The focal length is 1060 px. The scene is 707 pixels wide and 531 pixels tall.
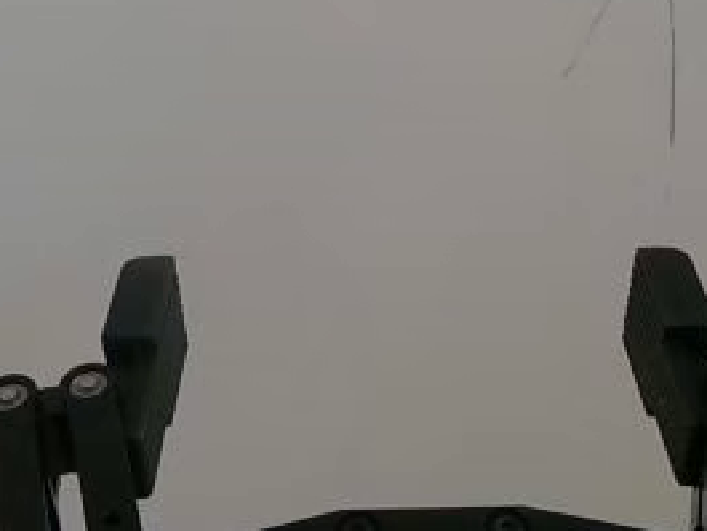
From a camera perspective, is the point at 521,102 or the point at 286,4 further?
the point at 521,102

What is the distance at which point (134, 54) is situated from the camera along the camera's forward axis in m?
0.338

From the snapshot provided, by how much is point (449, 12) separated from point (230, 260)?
13.5 cm

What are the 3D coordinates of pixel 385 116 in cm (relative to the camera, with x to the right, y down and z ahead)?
(1.2, -5.8, 40.2)

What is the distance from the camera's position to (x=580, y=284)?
48.1cm

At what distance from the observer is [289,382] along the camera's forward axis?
0.400m

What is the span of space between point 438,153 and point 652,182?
13.7 cm

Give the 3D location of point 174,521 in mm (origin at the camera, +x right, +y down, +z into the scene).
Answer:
(-62, 89, 381)

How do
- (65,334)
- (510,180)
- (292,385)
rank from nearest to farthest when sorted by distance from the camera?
(65,334), (292,385), (510,180)

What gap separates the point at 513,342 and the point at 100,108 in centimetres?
21.3

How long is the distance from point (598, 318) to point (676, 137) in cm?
10.0

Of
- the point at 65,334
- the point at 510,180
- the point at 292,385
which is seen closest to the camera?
the point at 65,334

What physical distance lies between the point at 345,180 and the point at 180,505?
0.429 ft

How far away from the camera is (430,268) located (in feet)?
1.400

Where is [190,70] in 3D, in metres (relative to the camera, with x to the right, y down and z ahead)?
(-0.054, -0.065, 0.350)

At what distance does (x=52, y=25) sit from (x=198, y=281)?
9.9 centimetres

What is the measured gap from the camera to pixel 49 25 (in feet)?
1.048

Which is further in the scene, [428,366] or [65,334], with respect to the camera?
[428,366]

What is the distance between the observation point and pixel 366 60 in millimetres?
393

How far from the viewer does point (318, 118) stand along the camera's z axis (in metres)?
0.384

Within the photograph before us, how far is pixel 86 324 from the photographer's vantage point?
34.4 cm

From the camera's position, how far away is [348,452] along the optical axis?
0.420m
